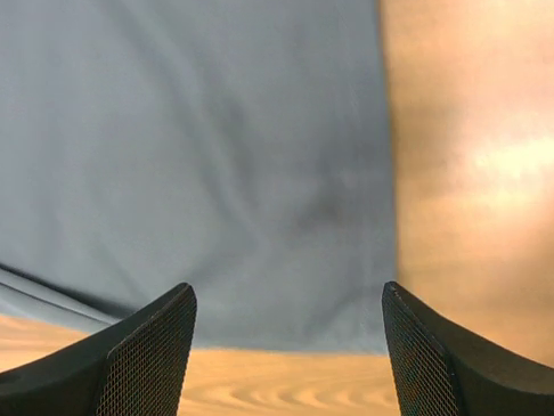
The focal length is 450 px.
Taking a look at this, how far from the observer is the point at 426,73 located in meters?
0.161

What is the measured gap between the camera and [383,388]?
0.230m

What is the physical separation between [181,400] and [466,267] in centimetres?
19.2

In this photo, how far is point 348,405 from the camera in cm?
24.2

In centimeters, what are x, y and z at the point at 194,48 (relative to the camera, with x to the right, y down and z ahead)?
(-3.2, -6.2, 18.0)

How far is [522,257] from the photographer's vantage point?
180mm

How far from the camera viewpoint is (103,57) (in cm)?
19.2

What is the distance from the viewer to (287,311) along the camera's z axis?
0.224 metres

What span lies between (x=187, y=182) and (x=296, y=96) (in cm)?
6.5

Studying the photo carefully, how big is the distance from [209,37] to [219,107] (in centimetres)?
2.7

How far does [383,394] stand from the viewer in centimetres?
23.2

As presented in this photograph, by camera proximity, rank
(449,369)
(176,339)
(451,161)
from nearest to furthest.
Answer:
1. (449,369)
2. (176,339)
3. (451,161)

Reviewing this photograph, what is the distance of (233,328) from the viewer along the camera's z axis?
239mm

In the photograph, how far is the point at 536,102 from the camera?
15.5 cm

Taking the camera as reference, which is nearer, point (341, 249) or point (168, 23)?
point (168, 23)

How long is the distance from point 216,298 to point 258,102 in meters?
0.105

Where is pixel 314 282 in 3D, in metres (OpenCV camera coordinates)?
(0.018, 0.036, 0.213)

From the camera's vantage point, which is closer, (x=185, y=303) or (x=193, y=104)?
(x=185, y=303)

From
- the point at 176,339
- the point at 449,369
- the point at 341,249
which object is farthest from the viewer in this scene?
the point at 341,249

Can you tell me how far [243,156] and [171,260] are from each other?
7.1 centimetres

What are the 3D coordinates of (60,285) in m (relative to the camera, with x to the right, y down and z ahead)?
(-0.123, 0.044, 0.258)

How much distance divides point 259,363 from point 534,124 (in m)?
0.178

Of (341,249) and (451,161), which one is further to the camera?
(341,249)
